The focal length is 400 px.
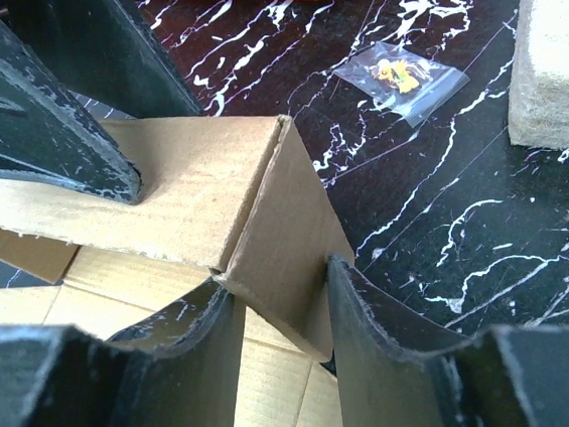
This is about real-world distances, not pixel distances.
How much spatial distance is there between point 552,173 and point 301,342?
0.129m

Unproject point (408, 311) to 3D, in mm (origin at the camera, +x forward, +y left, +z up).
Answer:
(90, -29, -23)

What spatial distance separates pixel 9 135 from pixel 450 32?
0.725 feet

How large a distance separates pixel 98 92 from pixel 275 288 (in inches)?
3.90

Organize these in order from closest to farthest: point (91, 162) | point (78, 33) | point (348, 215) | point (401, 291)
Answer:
point (91, 162) → point (78, 33) → point (401, 291) → point (348, 215)

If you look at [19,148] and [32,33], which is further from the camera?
[32,33]

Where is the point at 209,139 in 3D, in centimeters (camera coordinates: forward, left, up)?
(12.0, 2.3, 2.2)

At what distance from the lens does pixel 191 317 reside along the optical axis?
8.7 cm

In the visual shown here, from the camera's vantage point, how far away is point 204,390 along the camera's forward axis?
7.4 cm

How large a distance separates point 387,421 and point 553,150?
16.0cm

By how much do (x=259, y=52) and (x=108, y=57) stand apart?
0.162 meters

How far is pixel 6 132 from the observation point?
111 mm

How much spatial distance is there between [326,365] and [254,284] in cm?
7.9

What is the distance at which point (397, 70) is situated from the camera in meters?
0.211

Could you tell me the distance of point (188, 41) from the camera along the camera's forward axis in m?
0.319

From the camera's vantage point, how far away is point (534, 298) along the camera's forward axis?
148 millimetres

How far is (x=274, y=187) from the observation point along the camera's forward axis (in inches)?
4.37

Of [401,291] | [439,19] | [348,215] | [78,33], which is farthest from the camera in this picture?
[439,19]

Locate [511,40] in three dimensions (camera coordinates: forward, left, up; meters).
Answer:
(0.204, -0.120, 0.091)

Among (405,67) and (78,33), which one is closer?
(78,33)

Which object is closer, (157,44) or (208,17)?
(157,44)

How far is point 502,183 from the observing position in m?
0.172

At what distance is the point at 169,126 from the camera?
130 mm
